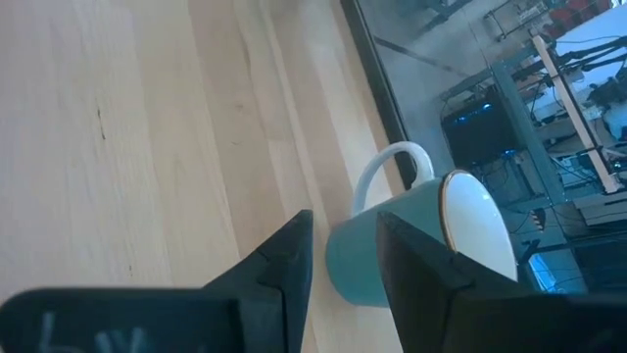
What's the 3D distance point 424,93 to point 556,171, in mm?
approx. 1162 mm
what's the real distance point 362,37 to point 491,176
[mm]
approx. 2567 mm
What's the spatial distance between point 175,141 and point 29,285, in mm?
approx. 112 mm
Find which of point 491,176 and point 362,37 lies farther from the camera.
point 491,176
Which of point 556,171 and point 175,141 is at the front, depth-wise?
point 175,141
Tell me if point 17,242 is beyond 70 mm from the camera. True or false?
true
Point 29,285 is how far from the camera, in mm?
approx. 150 mm
